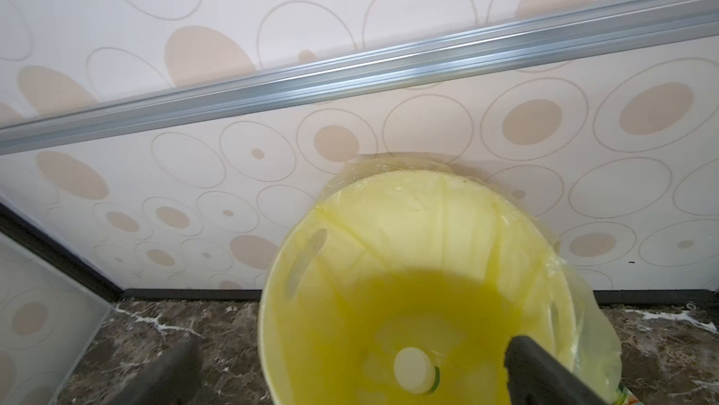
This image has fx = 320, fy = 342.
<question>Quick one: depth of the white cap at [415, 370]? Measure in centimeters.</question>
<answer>47.7 centimeters.</answer>
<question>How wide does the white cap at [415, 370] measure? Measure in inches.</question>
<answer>2.5 inches.</answer>
